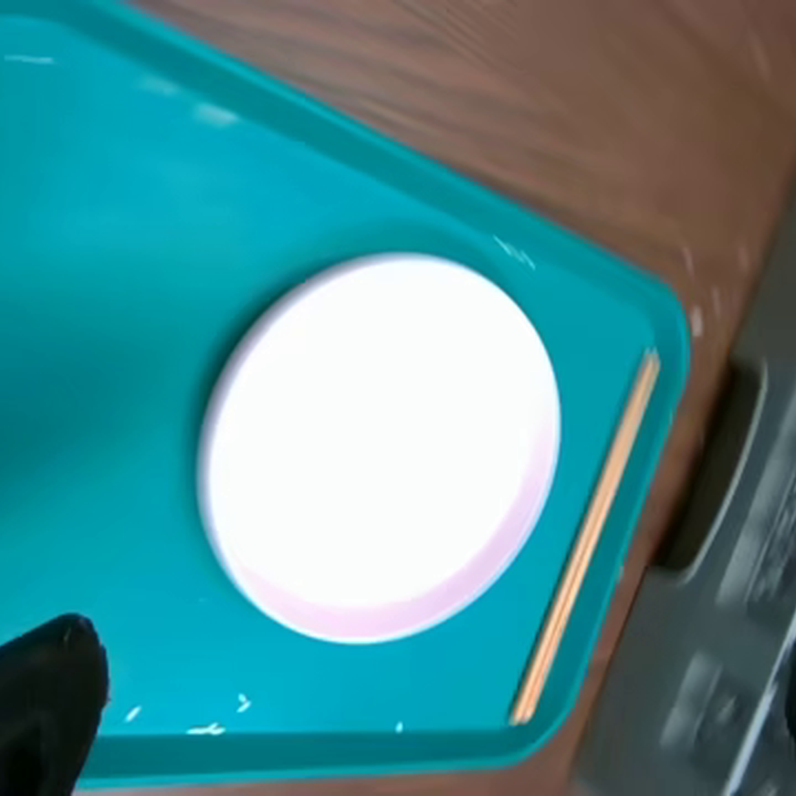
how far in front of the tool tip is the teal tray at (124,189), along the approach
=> 211 millimeters
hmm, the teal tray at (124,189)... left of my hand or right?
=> left
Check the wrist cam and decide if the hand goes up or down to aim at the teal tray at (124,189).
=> up
